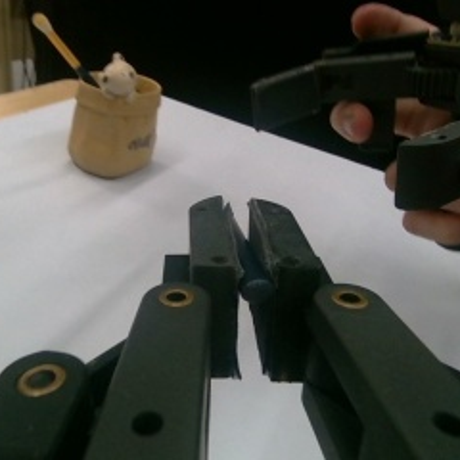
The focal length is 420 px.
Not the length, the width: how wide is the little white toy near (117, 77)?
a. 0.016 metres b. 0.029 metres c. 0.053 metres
b
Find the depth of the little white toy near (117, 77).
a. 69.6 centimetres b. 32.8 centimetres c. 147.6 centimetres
b
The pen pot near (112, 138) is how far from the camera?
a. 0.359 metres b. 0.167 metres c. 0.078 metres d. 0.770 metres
a
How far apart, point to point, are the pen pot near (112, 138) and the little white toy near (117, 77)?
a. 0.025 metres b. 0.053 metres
b
